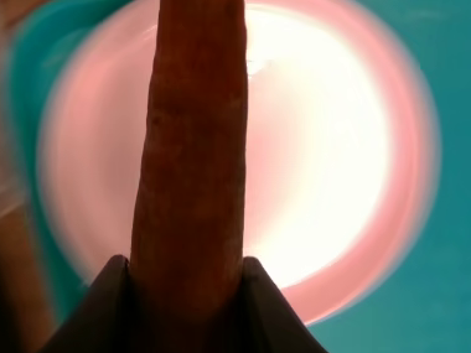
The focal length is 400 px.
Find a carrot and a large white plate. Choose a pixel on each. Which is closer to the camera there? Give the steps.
Carrot: at (186, 253), depth ≈ 7.4 cm
Large white plate: at (340, 151), depth ≈ 21.1 cm
Depths: 7.4 < 21.1
Answer: carrot
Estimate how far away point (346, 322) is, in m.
0.236
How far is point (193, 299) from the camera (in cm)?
7.3
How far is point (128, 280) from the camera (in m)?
0.081
